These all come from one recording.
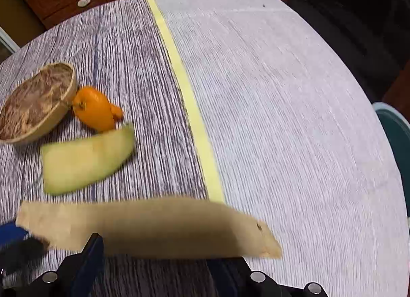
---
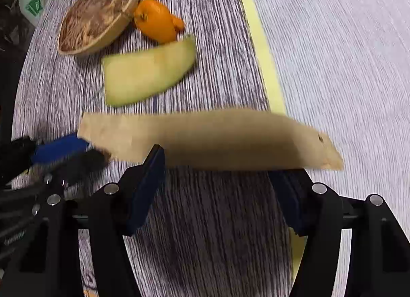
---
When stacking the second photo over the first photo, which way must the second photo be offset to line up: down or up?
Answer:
Down
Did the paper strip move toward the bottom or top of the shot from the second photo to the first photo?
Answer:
Bottom
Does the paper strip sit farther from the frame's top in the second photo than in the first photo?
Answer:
No
